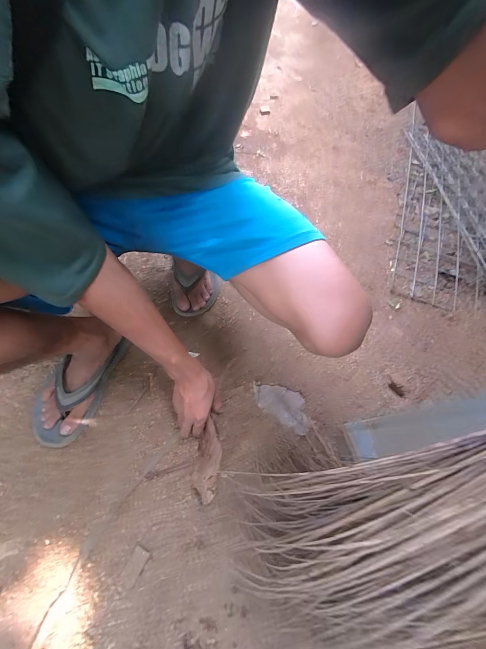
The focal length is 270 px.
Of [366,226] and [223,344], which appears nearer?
[223,344]

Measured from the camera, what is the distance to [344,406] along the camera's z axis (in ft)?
1.774

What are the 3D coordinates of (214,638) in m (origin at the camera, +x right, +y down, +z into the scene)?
(-0.041, 0.455, 0.397)

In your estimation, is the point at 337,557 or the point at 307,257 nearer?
the point at 337,557

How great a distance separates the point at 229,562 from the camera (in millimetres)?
435

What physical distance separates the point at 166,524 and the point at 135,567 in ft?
0.220

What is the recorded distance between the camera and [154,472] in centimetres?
48.2

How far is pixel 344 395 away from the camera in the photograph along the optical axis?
548 mm

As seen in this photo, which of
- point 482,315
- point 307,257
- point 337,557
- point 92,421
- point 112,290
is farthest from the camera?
point 482,315

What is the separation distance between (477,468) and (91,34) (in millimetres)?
300

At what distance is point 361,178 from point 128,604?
1059 millimetres

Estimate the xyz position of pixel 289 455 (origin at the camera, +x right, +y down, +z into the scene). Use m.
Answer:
(0.084, 0.236, 0.495)

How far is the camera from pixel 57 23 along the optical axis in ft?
0.475

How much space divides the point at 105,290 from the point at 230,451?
362 mm

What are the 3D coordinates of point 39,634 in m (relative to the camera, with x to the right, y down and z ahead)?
(-0.284, 0.432, 0.382)

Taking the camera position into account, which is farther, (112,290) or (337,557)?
(112,290)

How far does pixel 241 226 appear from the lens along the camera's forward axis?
0.363m

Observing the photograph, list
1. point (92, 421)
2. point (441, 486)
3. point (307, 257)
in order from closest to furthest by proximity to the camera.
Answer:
1. point (441, 486)
2. point (307, 257)
3. point (92, 421)

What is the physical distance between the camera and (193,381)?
0.435 m

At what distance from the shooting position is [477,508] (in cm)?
12.4

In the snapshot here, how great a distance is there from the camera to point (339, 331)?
327 mm

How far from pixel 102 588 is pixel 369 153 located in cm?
116.3

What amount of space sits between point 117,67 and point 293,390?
0.515 metres
